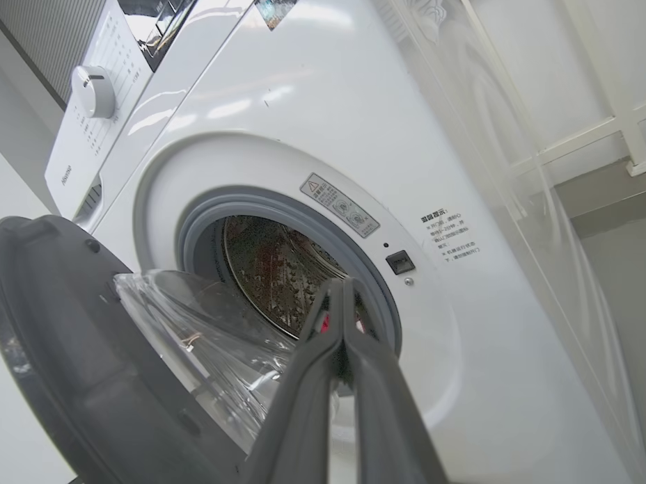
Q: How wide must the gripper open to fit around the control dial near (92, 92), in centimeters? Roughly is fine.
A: 5
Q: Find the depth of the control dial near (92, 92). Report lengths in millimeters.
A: 348
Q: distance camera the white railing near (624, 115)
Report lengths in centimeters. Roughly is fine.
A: 81
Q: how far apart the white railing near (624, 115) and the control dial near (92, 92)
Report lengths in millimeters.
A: 1079
